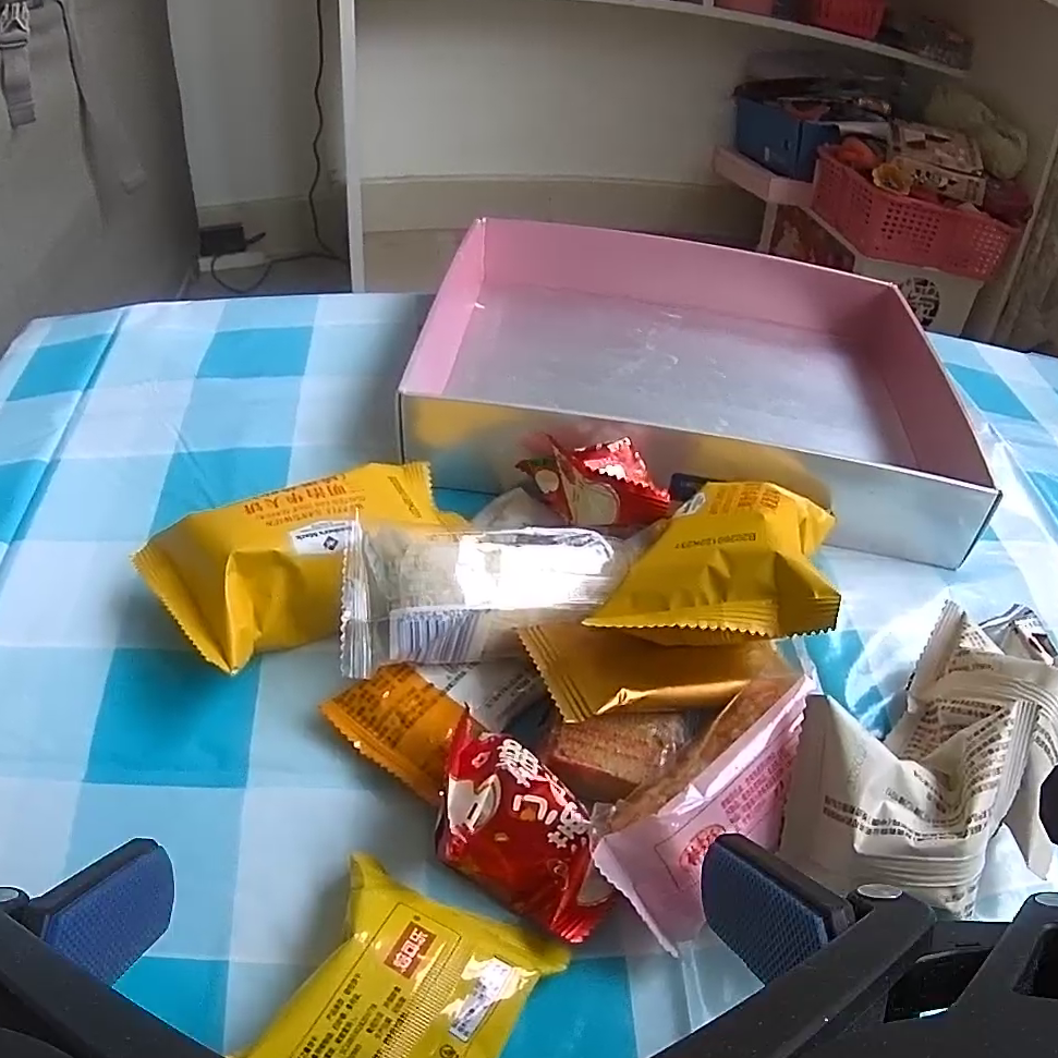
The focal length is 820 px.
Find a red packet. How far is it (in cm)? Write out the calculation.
Location: (513, 827)
Opposite edges: (447, 777), (613, 898)
Apparent size = √((613 - 447)² + (898 - 777)²) = 205 px
Actual size ≈ 5.7 cm
Distance = focal length × actual size / apparent size = 820 × 5.7 / 205 = 22.8 cm
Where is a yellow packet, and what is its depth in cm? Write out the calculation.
Location: (247, 576)
Opposite edges: (272, 492), (327, 637)
Apparent size = √((327 - 272)² + (637 - 492)²) = 155 px
Actual size ≈ 5.2 cm
Distance = focal length × actual size / apparent size = 820 × 5.2 / 155 = 27.5 cm
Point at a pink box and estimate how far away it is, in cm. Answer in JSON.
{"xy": [738, 365], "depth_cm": 39.3}
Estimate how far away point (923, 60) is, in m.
0.821
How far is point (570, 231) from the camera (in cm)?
41.4
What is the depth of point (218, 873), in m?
0.227
